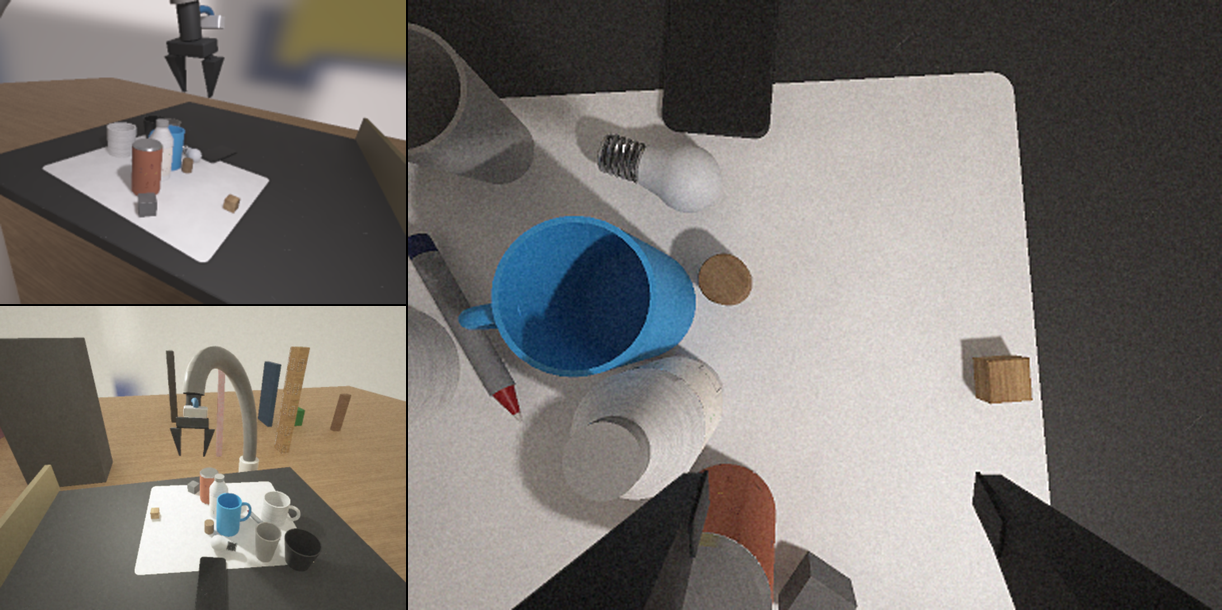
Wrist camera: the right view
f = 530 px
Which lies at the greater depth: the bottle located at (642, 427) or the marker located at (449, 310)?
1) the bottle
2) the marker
2) the marker
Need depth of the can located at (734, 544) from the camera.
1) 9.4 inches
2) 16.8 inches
1) 9.4 inches
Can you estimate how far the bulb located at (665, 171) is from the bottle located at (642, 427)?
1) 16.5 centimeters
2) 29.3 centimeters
1) 16.5 centimeters
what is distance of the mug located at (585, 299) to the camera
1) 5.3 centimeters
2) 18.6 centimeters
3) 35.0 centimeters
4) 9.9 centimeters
3) 35.0 centimeters
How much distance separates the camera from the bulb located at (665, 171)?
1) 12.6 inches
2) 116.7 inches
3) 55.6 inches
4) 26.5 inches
1) 12.6 inches
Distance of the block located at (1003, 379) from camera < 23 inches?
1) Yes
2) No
1) Yes
